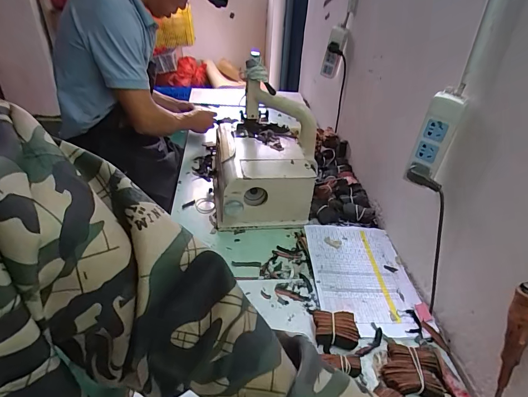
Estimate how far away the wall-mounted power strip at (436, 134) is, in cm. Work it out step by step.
Edge pixels: (452, 92), (422, 175)
Real size ≈ 15.6 cm
Size in the image = √((452 − 422)² + (175 − 92)²) = 88 px
Focal length ≈ 340 px
Distance from the camera = focal length × real size ÷ size in the image = 340 × 15.6 ÷ 88 = 60.3 cm
